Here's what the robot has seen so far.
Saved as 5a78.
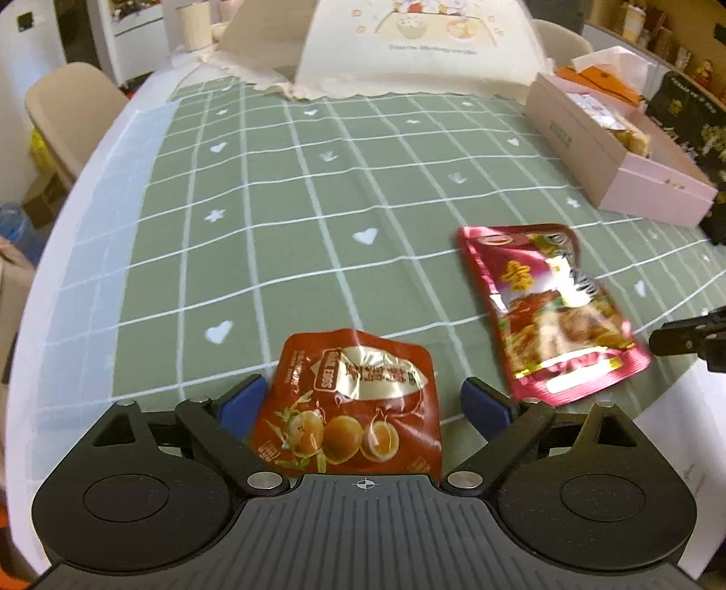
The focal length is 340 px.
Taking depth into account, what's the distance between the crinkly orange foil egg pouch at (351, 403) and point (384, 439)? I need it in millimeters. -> roughly 19 millimeters
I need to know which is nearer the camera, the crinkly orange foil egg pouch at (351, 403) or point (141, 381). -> the crinkly orange foil egg pouch at (351, 403)
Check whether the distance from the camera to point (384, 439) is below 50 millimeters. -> no
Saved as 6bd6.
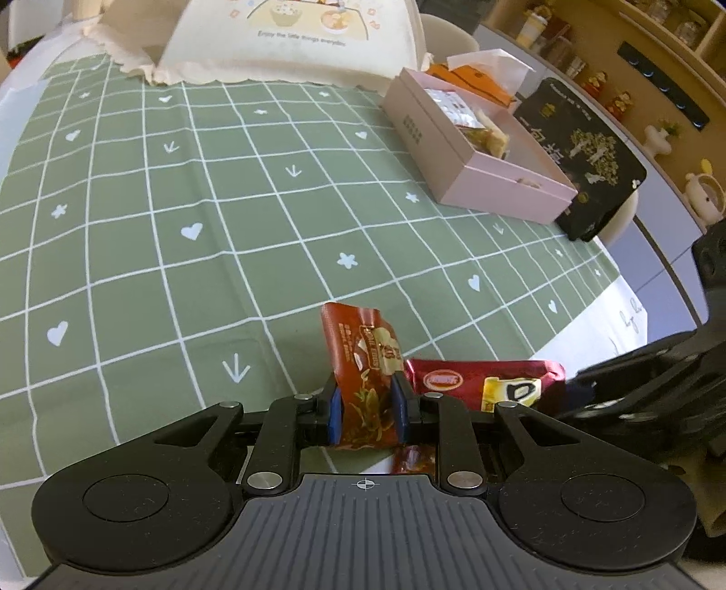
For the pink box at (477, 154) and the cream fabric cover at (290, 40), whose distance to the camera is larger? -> the cream fabric cover
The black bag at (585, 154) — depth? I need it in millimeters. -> roughly 376 millimeters
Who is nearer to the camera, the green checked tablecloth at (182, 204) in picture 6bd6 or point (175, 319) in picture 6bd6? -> point (175, 319) in picture 6bd6
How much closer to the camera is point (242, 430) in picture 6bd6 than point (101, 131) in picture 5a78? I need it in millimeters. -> 570 millimeters
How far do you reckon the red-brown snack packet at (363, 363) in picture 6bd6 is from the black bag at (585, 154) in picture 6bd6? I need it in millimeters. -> roughly 458 millimeters
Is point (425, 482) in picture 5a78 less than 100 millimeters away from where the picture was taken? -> yes
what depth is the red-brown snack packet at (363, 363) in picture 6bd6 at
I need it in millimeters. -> roughly 142 millimeters
